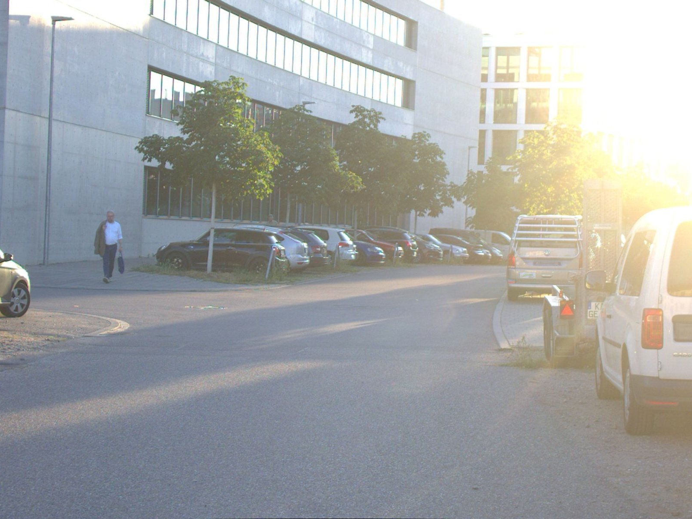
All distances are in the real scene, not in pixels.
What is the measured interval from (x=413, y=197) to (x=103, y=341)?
165 ft

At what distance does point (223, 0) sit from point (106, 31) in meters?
13.1

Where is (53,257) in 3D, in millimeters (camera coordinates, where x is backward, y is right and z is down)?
(-42801, -8475, -41)

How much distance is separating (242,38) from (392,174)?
841cm

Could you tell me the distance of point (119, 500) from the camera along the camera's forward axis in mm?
8654

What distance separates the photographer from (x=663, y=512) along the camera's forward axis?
341 inches

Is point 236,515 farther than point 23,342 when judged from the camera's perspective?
No

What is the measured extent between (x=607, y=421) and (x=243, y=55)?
49.0 m

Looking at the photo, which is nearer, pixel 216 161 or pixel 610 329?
pixel 610 329

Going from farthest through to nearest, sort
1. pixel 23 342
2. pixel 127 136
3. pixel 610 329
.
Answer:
1. pixel 127 136
2. pixel 23 342
3. pixel 610 329

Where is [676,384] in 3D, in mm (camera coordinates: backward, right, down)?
(-11101, 2466, 928)

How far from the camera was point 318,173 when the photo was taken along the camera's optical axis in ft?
166

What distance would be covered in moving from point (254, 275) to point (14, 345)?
21819mm

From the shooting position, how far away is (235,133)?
40.6m

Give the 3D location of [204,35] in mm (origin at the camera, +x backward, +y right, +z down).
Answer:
(-56157, -5366, -8450)

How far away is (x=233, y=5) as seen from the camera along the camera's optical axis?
197ft

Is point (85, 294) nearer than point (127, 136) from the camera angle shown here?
Yes

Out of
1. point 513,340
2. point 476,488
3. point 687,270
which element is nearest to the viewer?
point 476,488

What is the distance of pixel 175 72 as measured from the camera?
53.6m

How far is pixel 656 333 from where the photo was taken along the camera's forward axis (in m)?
11.1

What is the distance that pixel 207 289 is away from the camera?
36.7 meters

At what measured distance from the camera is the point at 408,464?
1018 cm

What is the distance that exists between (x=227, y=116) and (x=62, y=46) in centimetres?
568
